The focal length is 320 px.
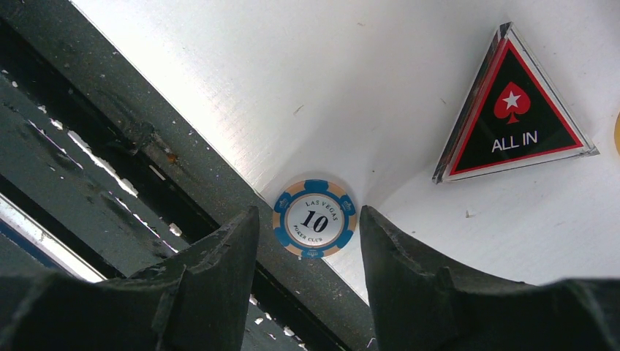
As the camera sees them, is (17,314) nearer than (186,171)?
Yes

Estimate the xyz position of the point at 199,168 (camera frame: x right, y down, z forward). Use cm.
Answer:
(-5.7, -0.4, 15.9)

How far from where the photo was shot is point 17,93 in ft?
0.44

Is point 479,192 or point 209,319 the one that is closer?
point 209,319

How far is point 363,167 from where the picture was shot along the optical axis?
0.14m

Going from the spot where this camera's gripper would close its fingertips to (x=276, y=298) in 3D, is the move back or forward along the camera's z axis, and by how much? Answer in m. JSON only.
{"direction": "forward", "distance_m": 0.023}

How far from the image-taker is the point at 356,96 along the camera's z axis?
0.14m

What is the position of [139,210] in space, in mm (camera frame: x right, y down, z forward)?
(-83, 16, 149)

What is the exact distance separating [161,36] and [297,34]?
56 millimetres

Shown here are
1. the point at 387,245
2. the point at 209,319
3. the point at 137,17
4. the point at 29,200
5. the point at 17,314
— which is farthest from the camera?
the point at 29,200

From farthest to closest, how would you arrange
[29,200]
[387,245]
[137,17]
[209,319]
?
[29,200] → [137,17] → [387,245] → [209,319]

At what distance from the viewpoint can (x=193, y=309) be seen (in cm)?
6.8

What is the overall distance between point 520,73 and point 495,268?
9.7cm

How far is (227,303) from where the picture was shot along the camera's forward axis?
95 millimetres

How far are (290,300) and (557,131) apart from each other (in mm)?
153

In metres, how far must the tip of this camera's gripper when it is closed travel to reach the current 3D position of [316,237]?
0.01

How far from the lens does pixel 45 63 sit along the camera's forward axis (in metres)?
0.14

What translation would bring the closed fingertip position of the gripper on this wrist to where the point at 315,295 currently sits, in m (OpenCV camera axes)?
(0.003, 0.049, 0.024)

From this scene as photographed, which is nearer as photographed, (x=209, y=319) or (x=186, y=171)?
(x=209, y=319)

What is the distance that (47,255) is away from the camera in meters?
0.15

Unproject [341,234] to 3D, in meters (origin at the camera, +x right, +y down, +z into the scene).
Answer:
(0.014, 0.028, 0.153)

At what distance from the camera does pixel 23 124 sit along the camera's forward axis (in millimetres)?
137

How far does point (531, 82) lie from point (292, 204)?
114mm

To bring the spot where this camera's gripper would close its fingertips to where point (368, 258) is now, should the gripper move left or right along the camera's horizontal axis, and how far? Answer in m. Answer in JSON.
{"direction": "right", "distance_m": 0.024}

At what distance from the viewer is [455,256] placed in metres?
0.16

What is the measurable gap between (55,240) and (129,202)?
0.04 meters

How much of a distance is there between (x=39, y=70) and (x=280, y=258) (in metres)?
0.14
